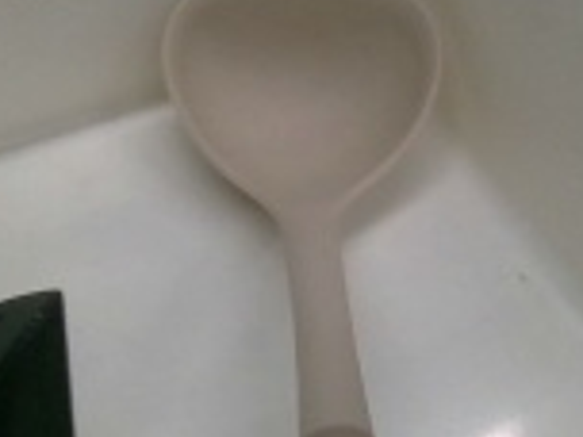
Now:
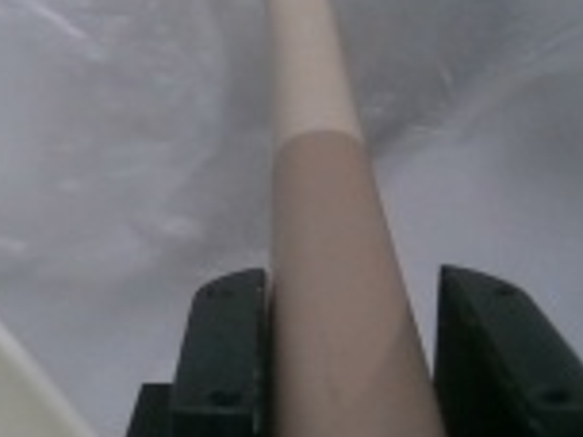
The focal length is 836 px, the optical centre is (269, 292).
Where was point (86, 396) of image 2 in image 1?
out of view
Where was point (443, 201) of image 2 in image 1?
out of view
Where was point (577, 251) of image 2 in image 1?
out of view
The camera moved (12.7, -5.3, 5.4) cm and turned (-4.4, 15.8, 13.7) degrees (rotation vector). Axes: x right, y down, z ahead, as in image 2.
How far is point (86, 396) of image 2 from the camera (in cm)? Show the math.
Match in image 1: out of view, so can't triangulate
Estimated depth ≈ 22.8 cm
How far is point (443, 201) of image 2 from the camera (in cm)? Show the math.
Match in image 1: out of view, so can't triangulate
Estimated depth ≈ 28.6 cm
